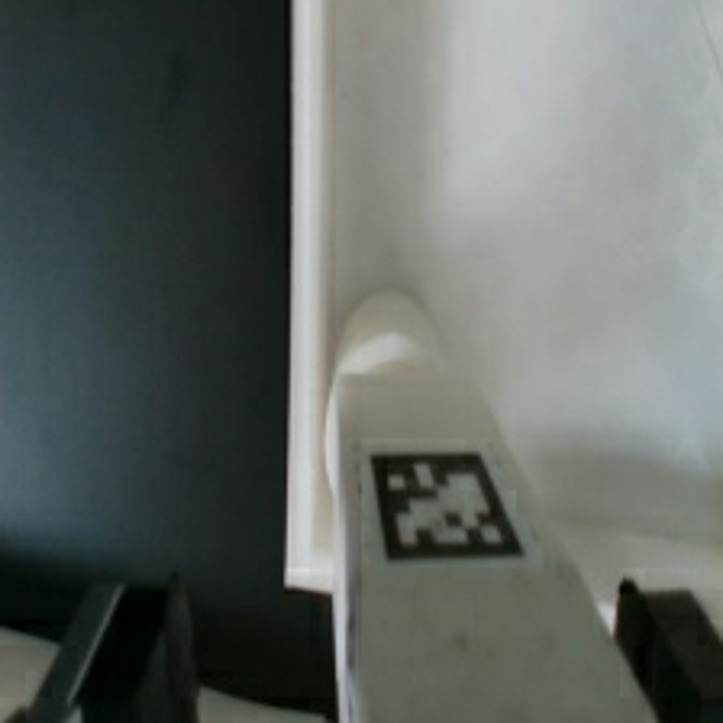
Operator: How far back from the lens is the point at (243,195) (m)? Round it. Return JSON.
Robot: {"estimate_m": 0.15}
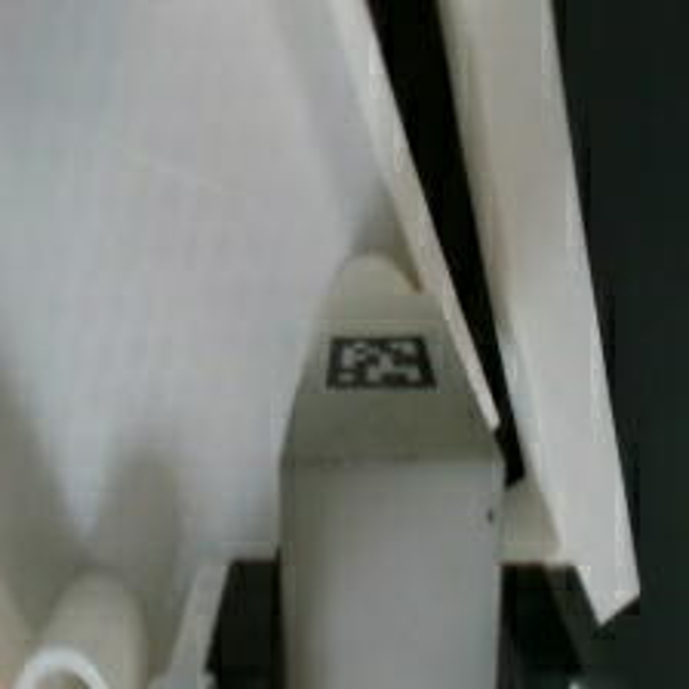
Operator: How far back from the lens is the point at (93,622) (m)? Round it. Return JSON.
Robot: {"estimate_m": 0.16}
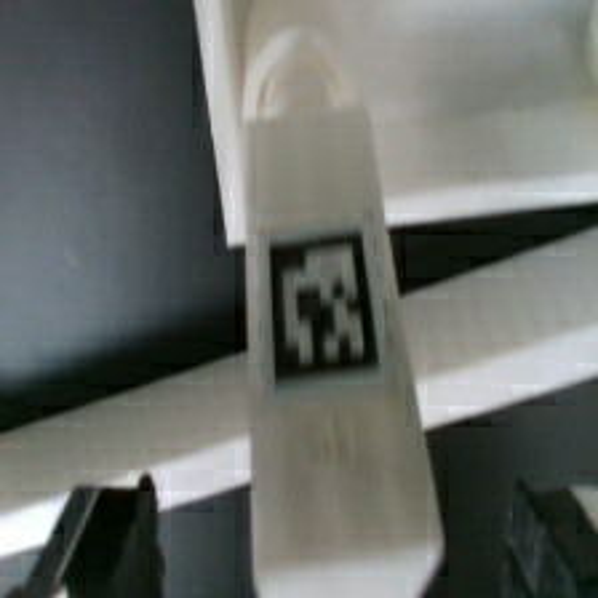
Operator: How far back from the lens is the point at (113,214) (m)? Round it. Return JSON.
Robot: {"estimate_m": 0.17}
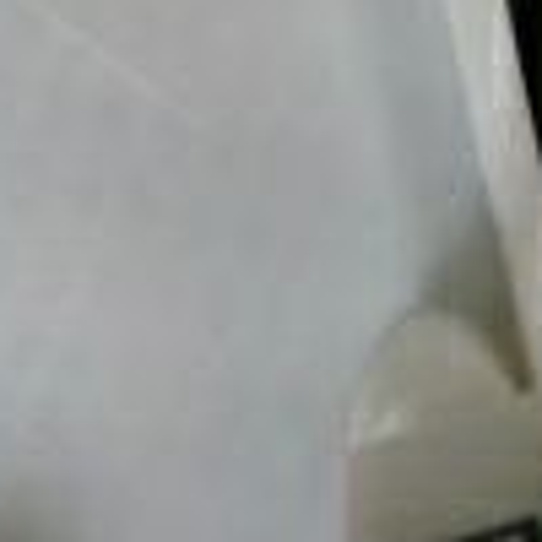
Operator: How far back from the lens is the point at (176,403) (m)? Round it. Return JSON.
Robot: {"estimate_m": 0.17}
